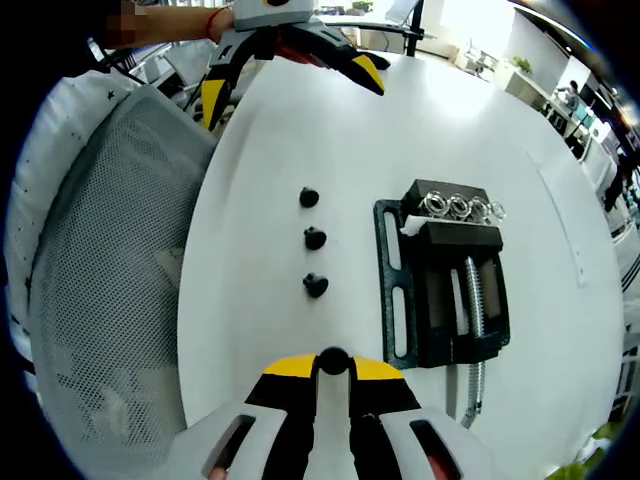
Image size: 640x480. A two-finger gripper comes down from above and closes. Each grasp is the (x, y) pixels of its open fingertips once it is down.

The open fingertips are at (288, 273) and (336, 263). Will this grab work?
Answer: No

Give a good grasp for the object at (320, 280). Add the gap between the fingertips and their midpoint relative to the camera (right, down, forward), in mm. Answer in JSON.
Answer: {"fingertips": [[293, 292], [341, 277]], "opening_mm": 40, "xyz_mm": [-10, 23, 170]}

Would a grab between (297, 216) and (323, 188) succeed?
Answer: Yes

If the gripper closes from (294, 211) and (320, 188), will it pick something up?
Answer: Yes

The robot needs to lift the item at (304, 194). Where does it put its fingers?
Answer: [[288, 203], [330, 196]]

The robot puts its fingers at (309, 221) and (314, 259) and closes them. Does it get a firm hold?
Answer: Yes

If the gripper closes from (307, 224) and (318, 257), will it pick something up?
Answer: Yes

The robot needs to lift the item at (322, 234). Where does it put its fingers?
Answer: [[292, 242], [338, 235]]

